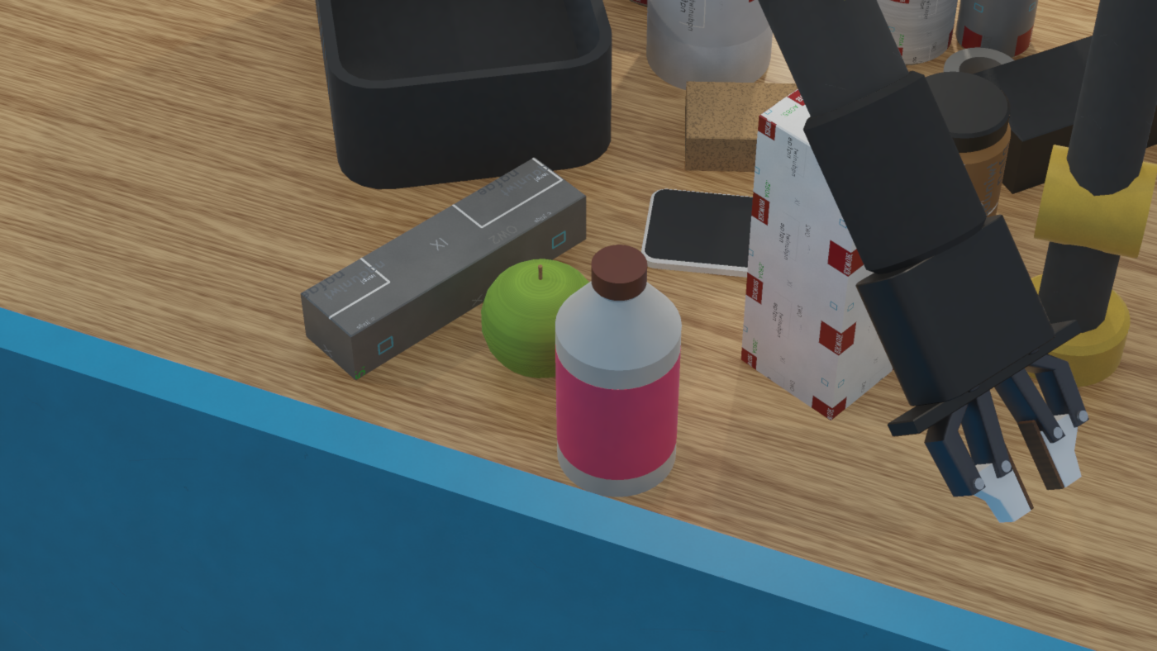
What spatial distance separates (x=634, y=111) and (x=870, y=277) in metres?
0.651

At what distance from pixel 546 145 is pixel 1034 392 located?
24.24 inches

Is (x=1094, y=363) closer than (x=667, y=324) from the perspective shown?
No

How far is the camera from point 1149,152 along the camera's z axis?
1.437 m

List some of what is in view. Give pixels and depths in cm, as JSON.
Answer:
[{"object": "bottle", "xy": [617, 378], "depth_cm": 115.7}]

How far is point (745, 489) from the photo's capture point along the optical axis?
1.231 meters

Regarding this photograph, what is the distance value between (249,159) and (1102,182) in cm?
56.8

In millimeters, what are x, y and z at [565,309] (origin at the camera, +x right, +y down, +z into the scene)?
(-7, -9, 1174)

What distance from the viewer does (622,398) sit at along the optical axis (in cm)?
116.8

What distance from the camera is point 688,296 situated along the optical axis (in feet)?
4.404

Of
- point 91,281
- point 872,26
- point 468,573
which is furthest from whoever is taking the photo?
point 91,281

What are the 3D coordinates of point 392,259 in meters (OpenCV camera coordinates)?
(-0.113, -0.040, 1.310)

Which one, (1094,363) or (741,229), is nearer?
(1094,363)

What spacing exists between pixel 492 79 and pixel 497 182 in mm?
65

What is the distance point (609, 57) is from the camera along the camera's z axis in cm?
139.0

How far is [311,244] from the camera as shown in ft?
4.516

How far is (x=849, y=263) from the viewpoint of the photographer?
3.858 feet

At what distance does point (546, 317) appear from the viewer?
4.089ft
